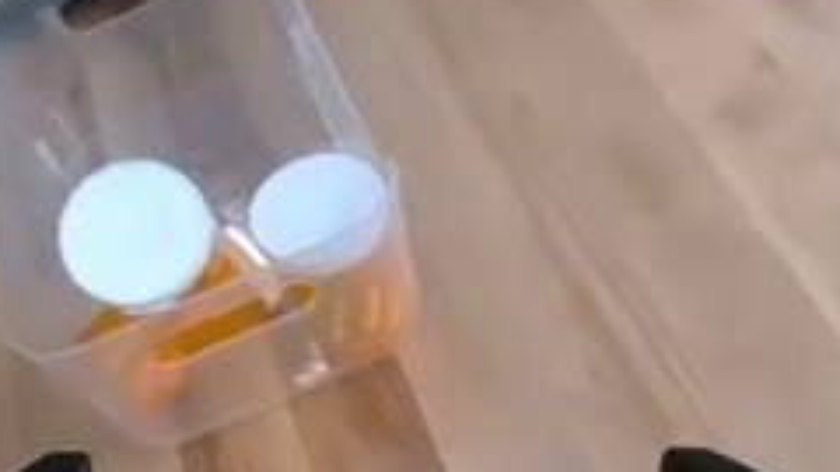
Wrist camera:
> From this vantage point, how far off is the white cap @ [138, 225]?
About 33.2 centimeters
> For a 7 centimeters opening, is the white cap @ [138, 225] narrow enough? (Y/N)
Y
